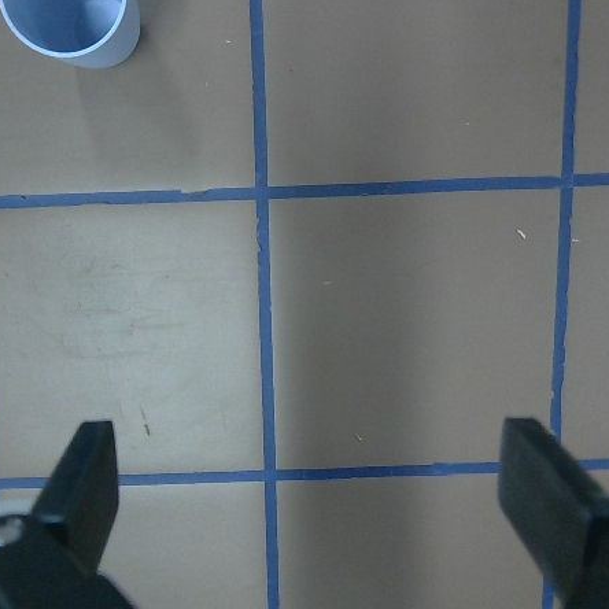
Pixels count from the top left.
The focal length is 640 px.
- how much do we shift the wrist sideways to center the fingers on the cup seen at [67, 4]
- Left: 164 millimeters.
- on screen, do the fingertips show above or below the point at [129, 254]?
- Below.
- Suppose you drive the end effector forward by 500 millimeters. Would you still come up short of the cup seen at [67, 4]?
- No.
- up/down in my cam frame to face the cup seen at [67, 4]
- Up.
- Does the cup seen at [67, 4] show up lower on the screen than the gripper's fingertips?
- No.
